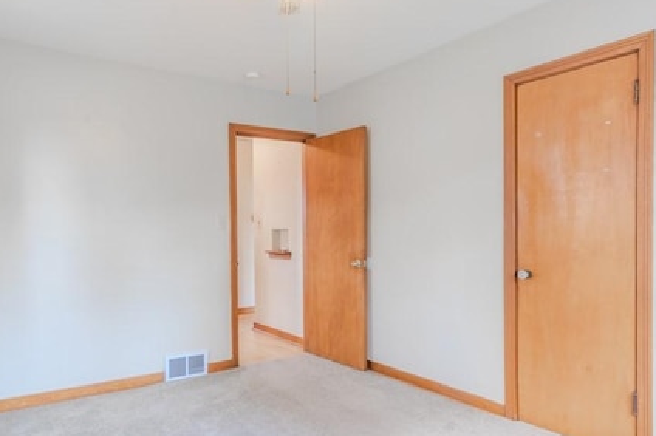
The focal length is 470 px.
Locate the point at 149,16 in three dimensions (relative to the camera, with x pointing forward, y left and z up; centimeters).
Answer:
(291, 109, 122)

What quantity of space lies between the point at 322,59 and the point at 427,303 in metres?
2.05

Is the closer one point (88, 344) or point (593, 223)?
point (593, 223)

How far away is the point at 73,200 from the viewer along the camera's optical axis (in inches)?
133

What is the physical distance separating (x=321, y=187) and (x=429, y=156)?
1248mm

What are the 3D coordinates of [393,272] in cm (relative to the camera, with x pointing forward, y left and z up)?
(398, -54, -47)

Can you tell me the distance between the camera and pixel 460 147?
3.47 metres

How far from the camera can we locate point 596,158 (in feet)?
9.06

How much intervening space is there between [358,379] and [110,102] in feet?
9.68

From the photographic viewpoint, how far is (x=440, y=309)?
357 cm

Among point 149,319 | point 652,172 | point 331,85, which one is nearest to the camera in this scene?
point 652,172

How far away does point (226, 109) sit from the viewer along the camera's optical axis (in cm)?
421

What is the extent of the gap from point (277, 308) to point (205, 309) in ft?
5.22

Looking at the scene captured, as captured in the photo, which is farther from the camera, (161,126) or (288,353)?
(288,353)

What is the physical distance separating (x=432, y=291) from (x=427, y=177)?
869 mm

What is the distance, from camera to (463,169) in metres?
3.45

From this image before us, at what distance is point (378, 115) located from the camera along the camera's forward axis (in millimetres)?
4126

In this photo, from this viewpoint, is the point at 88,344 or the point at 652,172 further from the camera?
the point at 88,344

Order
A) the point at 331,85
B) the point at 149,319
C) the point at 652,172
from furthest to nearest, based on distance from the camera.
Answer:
the point at 331,85 → the point at 149,319 → the point at 652,172

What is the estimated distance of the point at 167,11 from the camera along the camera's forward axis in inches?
113

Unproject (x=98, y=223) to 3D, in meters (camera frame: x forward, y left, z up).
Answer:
(3.48, 1.75, -0.04)

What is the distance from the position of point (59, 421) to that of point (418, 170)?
3100mm

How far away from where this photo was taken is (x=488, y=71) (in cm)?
332
